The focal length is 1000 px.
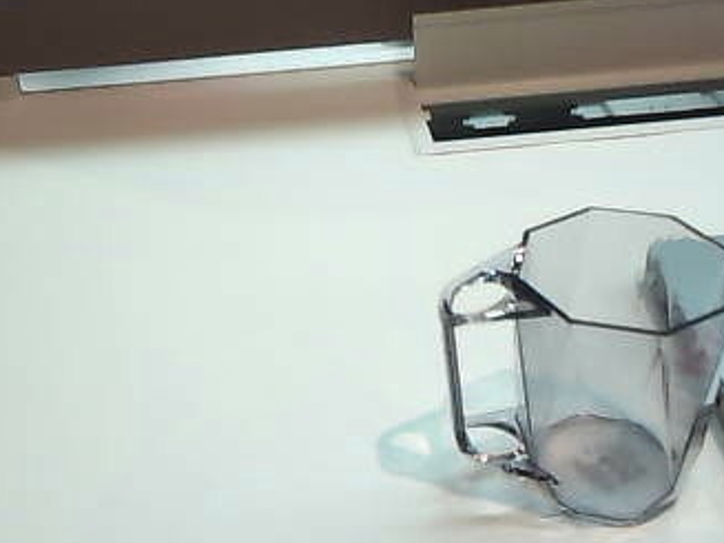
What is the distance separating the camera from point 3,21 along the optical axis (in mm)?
715

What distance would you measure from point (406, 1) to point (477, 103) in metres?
0.094

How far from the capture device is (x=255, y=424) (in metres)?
0.458

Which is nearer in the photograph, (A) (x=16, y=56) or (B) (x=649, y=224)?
(B) (x=649, y=224)

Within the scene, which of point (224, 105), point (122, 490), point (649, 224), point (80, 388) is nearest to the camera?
point (649, 224)

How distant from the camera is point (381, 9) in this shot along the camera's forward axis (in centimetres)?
73.1

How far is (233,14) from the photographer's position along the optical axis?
2.377ft

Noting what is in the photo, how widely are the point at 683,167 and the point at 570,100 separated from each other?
0.112 meters

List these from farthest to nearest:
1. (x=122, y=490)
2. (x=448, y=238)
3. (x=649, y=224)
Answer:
(x=448, y=238) > (x=122, y=490) > (x=649, y=224)

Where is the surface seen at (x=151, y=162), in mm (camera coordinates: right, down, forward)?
(-141, -73, 664)

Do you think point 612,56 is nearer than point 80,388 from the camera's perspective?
No

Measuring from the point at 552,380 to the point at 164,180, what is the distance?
35.0 cm

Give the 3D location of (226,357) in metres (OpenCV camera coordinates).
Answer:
(-0.067, 0.043, 0.498)

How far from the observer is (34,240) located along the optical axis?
594mm

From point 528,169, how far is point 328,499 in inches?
11.38

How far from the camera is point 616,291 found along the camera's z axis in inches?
15.93

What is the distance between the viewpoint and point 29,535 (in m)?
0.414

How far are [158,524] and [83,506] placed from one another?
0.035 metres

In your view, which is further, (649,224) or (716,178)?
(716,178)

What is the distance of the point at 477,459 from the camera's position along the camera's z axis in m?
0.431

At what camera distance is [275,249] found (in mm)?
573

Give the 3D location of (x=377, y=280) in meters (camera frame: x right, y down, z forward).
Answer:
(0.008, 0.005, 0.544)

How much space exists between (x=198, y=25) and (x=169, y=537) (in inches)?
16.97
